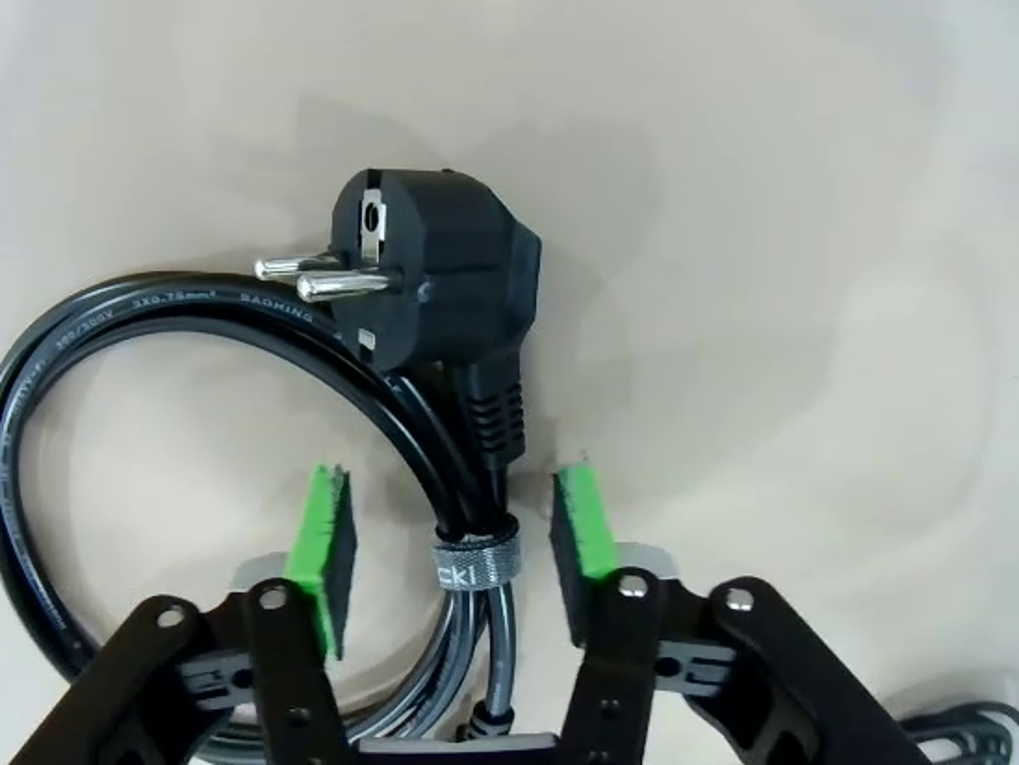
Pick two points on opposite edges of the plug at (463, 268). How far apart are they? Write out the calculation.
True size ≈ 3.7 cm
Opposite edges: (380, 371), (509, 213)
Size in the image = √((509 - 380)² + (371 - 213)²) = 204 px
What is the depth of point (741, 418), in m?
0.154
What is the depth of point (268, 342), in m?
0.144
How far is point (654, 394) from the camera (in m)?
0.153
